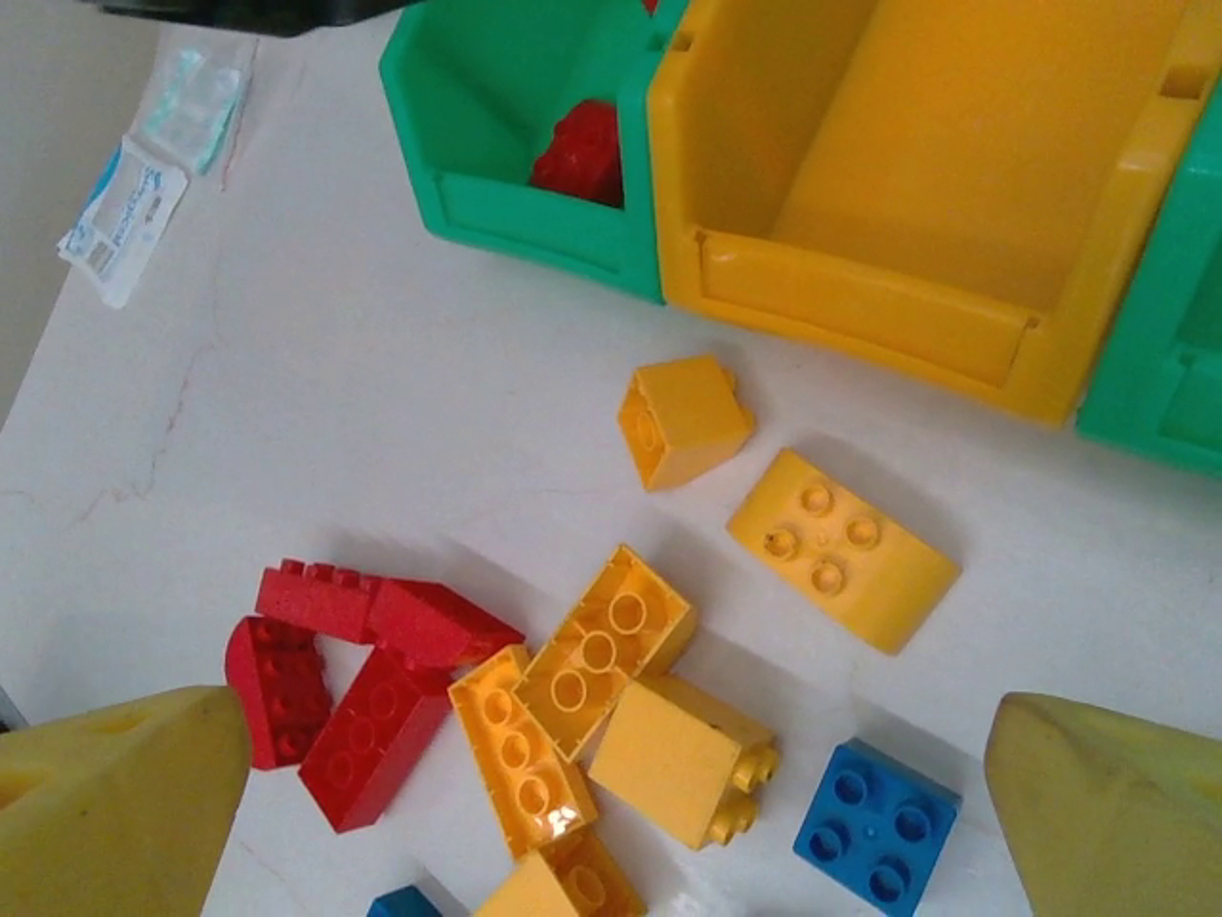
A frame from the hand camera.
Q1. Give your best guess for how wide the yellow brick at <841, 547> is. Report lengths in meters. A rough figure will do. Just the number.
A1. 0.03

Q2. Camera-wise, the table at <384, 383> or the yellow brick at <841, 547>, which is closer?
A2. yellow brick

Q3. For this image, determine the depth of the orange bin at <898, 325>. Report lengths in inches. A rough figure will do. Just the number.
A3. 8

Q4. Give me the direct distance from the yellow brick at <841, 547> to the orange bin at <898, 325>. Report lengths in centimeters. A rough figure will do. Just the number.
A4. 6

